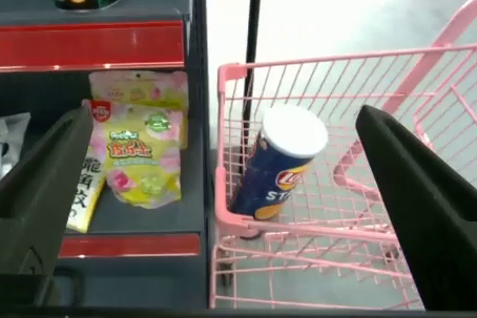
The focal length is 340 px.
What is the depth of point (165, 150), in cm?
55.5
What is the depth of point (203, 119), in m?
0.748
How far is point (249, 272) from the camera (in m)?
0.988
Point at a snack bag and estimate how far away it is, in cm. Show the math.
Position in the image: (136, 139)
Endpoints: (94, 154), (178, 156)
Apparent span = √((178 − 94)² + (156 − 154)²) = 84 px
Physical span ≈ 14.9 cm
Depth = focal length × physical span / apparent span = 340 × 14.9 / 84 = 60.3 cm
